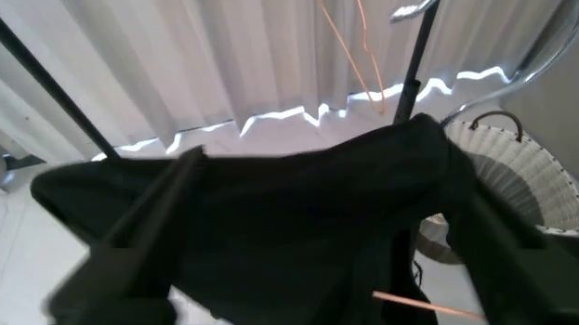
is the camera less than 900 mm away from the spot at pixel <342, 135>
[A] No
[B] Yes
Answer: [A]
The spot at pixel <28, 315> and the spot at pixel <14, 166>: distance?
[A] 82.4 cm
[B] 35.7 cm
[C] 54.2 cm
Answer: [A]
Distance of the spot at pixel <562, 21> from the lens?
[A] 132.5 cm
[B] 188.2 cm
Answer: [A]
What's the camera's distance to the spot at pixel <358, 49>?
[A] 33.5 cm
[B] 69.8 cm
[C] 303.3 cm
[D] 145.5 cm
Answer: [D]
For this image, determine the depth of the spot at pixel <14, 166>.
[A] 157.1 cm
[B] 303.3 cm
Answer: [A]
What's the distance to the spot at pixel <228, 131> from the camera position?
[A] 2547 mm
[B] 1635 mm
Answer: [B]
